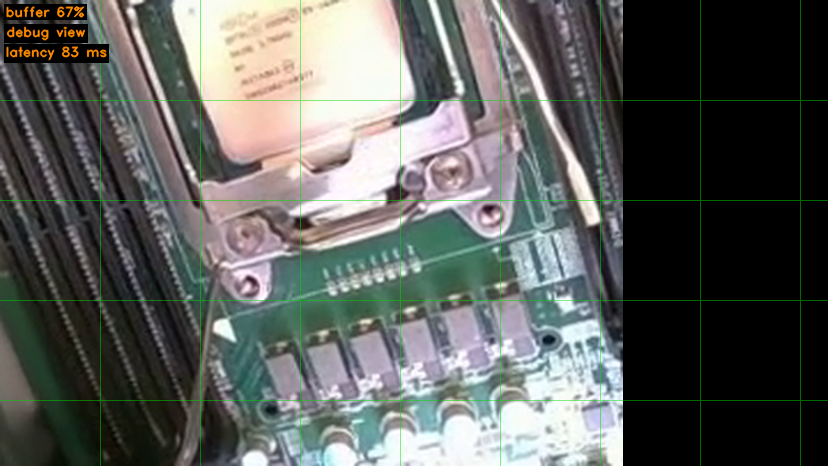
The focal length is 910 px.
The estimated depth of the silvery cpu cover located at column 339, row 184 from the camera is 192 mm.
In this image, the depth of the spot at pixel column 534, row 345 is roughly 206 mm.
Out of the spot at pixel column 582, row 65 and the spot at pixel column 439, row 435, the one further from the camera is the spot at pixel column 439, row 435.
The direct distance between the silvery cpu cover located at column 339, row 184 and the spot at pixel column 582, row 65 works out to 53 mm.
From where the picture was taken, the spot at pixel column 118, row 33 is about 194 mm away.
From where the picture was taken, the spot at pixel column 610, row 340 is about 197 mm away.
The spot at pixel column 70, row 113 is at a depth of 201 mm.
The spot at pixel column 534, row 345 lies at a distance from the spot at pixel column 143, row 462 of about 96 mm.
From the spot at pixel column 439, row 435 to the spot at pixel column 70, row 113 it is 114 mm.
